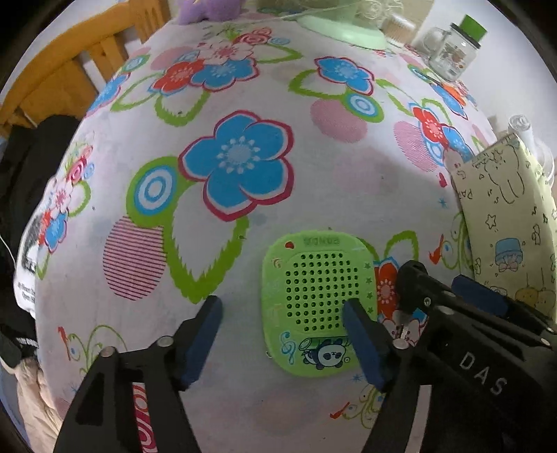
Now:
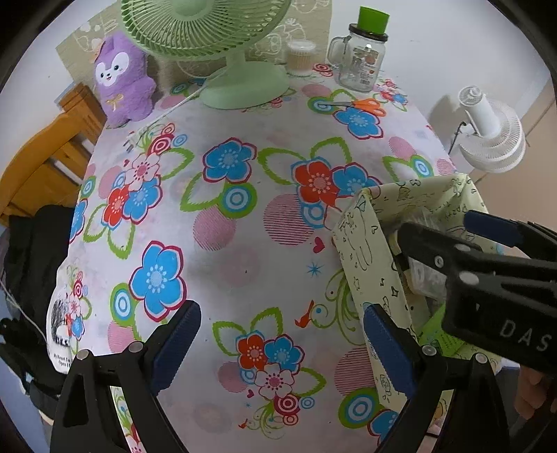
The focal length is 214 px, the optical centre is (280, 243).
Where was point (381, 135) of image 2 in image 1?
[466, 118]
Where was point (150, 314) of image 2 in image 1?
[213, 206]
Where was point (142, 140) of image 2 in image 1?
[225, 33]
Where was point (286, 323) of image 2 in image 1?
[421, 254]
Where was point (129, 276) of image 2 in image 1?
[183, 147]
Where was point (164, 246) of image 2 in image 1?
[261, 119]
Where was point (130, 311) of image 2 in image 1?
[169, 200]
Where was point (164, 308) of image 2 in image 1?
[247, 200]
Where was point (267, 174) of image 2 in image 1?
[390, 98]
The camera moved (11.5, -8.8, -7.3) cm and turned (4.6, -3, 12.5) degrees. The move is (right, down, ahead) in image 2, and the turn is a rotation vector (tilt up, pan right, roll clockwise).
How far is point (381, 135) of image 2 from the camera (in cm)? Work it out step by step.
Same point in image 1: (466, 118)
Lens distortion: too large to triangulate
Depth ≈ 28.9 cm
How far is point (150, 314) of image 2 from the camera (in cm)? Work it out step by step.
Same point in image 1: (213, 206)
Lens distortion: too large to triangulate
Depth ≈ 21.1 cm
